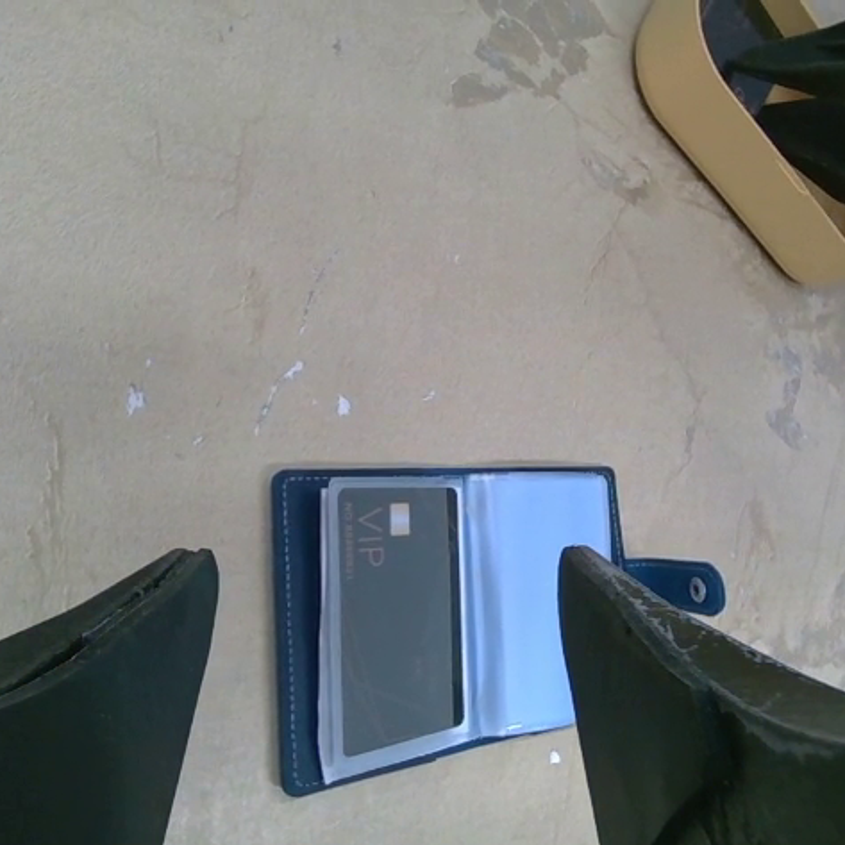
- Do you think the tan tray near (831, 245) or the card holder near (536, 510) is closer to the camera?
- Closer: the card holder
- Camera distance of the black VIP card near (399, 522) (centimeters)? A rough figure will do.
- It's 26 centimetres away.
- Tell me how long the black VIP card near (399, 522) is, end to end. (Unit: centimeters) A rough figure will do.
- I'd say 8 centimetres.
